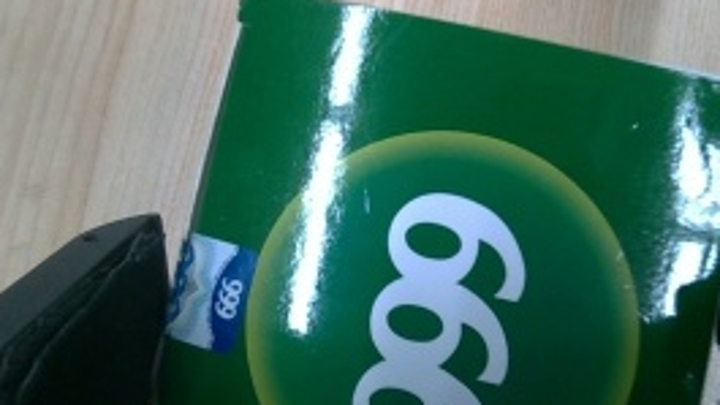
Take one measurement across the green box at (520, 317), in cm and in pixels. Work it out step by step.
Actual size ≈ 7.1 cm
Edge pixels: (183, 255), (706, 352)
Apparent size = √((706 − 183)² + (352 − 255)²) = 532 px
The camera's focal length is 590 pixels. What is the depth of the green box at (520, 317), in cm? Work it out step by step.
Depth = focal length × actual size ÷ apparent size = 590 × 7.1 ÷ 532 = 7.9 cm
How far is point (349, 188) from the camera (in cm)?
8.3
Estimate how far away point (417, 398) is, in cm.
8.1
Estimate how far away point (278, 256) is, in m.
0.083
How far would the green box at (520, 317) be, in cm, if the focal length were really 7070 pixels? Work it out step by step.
Depth = focal length × actual size ÷ apparent size = 7070 × 7.1 ÷ 532 = 94.4 cm
